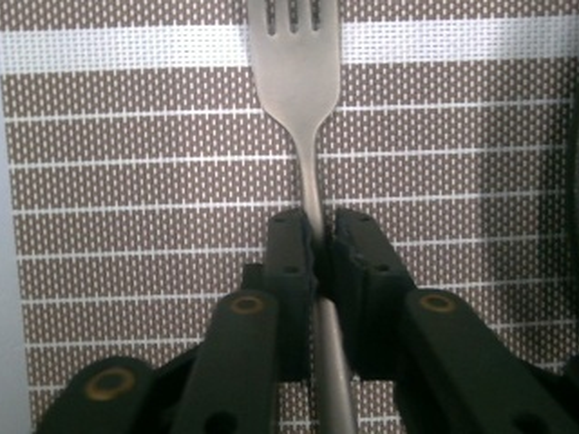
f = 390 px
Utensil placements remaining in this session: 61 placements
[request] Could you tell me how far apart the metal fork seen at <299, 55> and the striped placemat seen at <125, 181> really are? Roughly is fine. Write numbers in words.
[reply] fifty-eight millimetres
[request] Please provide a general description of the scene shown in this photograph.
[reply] A silver-coloured metal fork lies on a woven brown and white mat with pale stripes. The dark jaws of a gripper reach in from the bottom of the view and are positioned on either side of the fork's handle. A pale surface is visible along the left edge.
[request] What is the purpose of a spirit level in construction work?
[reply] A spirit level is used to check whether a surface is horizontal or vertical.
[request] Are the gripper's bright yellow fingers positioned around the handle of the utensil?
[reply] The gripper's fingers around the handle are dark, not bright yellow.
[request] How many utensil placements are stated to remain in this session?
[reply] 61 placements
